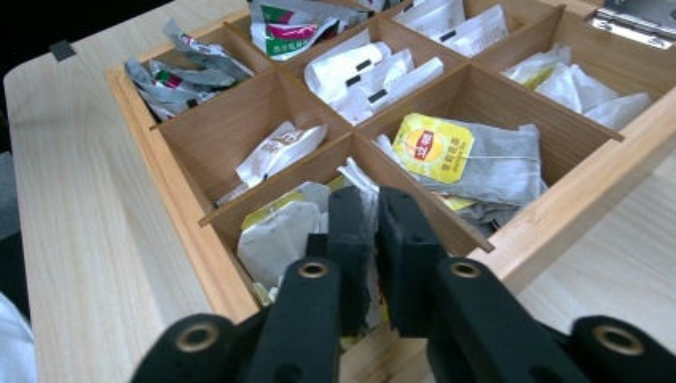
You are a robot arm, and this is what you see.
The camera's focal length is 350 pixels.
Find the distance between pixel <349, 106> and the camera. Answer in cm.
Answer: 16.6 cm
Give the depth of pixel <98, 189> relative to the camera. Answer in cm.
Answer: 25.5 cm
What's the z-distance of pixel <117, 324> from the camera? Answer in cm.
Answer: 18.9 cm
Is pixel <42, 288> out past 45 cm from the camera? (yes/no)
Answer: no
